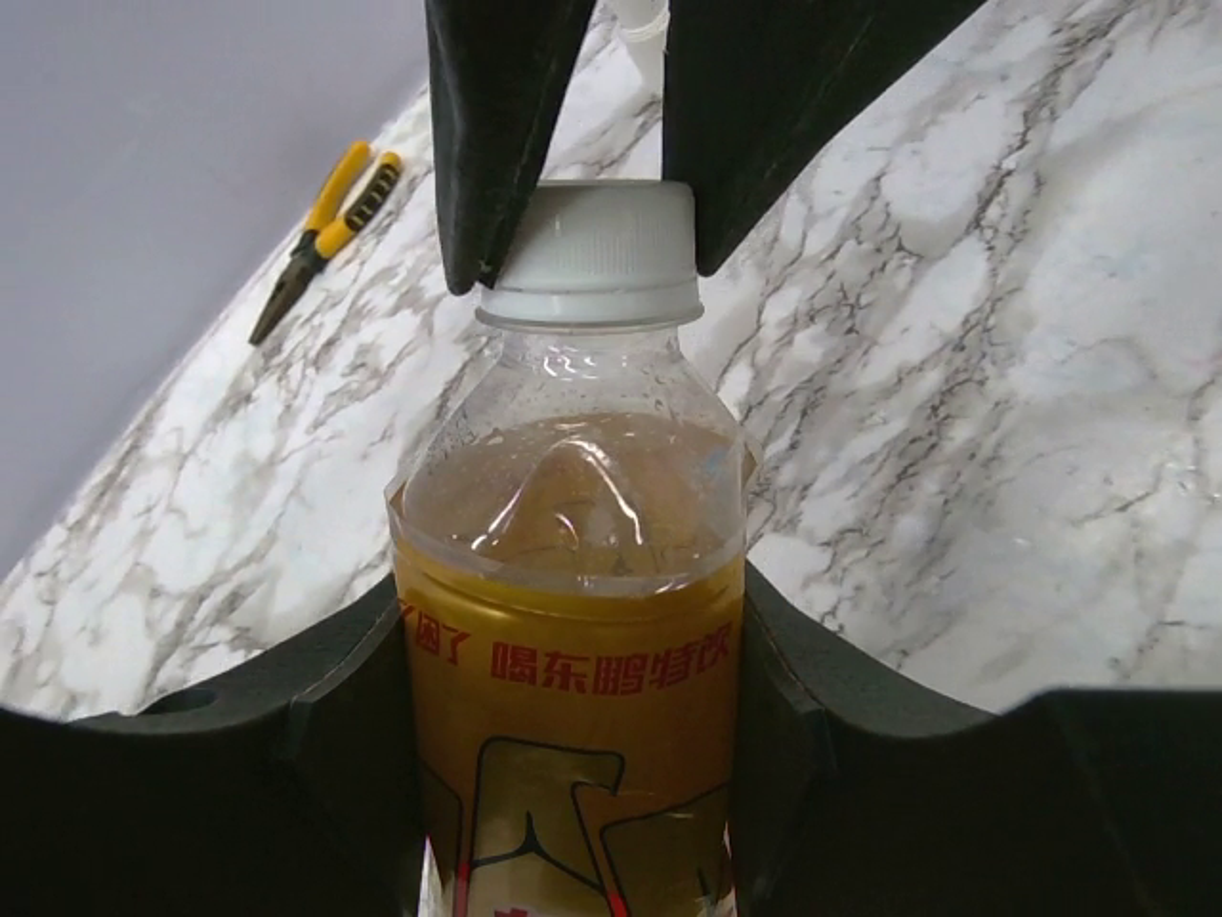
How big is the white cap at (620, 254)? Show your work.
Physical size ≈ 2.4 cm
Opposite edges: (510, 254), (694, 254)
Size in pixels = 694 - 510 = 184 px
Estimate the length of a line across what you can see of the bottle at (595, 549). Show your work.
Physical size ≈ 4.8 cm
Opposite edges: (396, 549), (743, 549)
Size in pixels = 743 - 396 = 347 px
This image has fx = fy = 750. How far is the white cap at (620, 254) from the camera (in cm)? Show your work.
Distance from the camera = focal length × physical size / size in pixels = 750 × 2.4 / 184 = 9.8 cm
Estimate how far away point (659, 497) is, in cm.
9.6
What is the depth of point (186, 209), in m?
0.523
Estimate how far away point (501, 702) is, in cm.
9.6
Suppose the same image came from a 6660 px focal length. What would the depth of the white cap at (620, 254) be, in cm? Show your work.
Distance from the camera = focal length × physical size / size in pixels = 6660 × 2.4 / 184 = 86.9 cm
